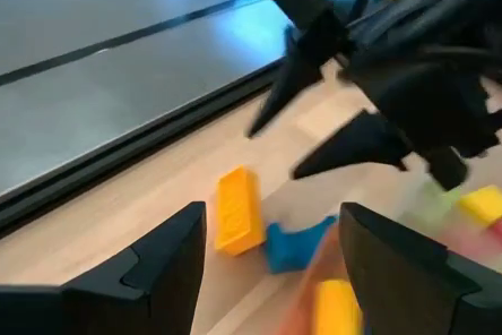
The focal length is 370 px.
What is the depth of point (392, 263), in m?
0.074
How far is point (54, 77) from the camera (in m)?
1.634
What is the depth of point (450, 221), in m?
0.310
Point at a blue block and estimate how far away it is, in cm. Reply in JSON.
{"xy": [291, 247], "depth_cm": 27.8}
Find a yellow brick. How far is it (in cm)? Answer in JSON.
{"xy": [487, 203], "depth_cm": 31.9}
